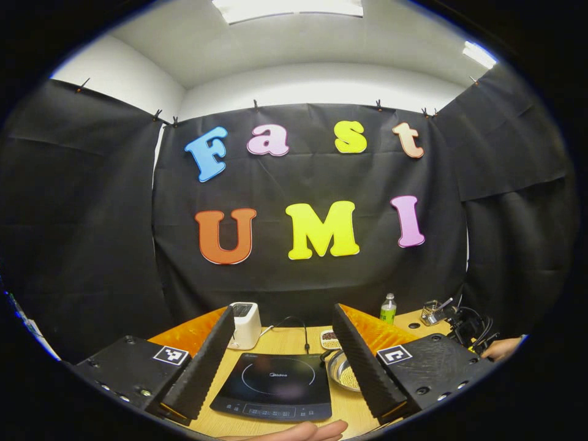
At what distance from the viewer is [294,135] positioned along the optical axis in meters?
0.964

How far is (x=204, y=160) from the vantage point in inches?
36.94

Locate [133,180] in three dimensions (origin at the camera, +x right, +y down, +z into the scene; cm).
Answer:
(-81.1, -23.8, 72.3)

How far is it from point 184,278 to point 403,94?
6.841 feet

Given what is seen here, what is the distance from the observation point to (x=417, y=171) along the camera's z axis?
88.6cm

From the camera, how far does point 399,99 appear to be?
3.479ft

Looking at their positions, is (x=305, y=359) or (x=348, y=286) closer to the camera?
(x=305, y=359)

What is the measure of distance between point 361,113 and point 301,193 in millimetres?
726

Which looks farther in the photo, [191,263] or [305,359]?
[191,263]

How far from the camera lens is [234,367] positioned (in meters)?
0.398

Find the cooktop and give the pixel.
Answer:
(274, 383)

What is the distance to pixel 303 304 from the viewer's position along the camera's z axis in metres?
0.843

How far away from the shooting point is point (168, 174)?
0.908 metres

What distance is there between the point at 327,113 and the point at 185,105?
52.37 inches

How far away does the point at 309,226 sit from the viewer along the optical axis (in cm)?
90.6

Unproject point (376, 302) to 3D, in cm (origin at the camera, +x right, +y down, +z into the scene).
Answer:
(41.2, 45.4, 82.5)

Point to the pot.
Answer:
[343, 373]

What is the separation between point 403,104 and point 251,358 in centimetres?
186.4

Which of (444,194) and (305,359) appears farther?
(444,194)
